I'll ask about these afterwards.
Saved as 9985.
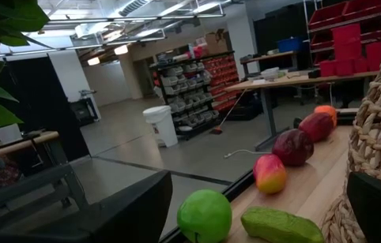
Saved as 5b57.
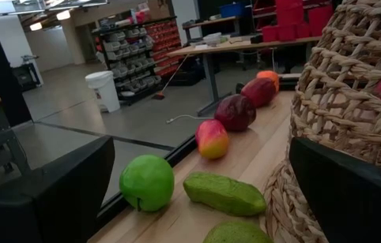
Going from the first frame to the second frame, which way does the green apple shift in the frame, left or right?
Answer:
left
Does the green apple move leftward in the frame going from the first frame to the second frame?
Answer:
yes
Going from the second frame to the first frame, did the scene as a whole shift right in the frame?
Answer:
yes
